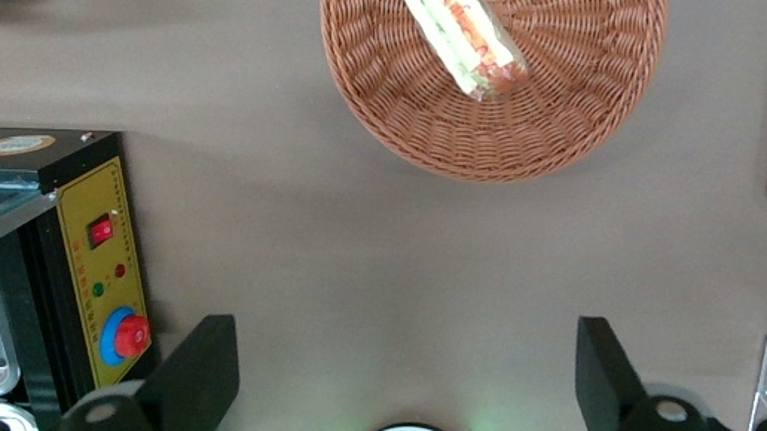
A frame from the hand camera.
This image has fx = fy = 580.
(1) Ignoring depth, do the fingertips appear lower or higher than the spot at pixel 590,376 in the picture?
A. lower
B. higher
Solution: B
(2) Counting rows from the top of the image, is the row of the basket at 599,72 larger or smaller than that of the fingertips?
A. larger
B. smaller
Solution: B
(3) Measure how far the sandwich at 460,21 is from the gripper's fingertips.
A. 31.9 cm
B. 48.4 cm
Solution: A
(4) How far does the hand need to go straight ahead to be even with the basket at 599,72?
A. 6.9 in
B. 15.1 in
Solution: B
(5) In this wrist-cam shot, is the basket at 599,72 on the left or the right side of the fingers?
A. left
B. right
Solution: B
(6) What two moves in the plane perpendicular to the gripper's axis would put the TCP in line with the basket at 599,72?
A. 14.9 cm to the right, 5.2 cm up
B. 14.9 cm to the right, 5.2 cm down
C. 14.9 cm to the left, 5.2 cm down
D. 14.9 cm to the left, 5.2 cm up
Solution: A
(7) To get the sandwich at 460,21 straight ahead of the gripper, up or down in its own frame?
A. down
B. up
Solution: B
